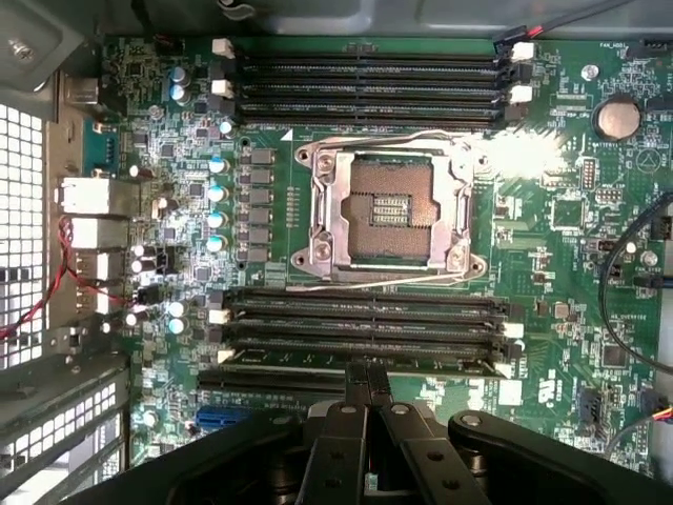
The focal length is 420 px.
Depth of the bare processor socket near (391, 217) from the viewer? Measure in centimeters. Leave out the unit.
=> 21.8
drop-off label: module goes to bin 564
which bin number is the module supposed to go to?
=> bin 564
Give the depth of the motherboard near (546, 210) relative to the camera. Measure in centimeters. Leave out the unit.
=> 21.4
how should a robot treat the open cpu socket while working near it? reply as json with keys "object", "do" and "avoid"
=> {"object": "cpu socket", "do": "move slowly and only touch the metal frame if needed", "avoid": "touching or pressing on the delicate contacts in the middle"}
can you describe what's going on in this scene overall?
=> a dark gripper is reaching in from the bottom over a green circuit board inside a computer case. there's a metal-framed socket near the middle with long dark slots above and below it. a few cables run along the edges, and there's a bright glare to the right of the socket.
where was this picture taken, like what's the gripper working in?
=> it's inside an open metal computer case.
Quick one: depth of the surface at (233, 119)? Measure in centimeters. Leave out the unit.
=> 21.3
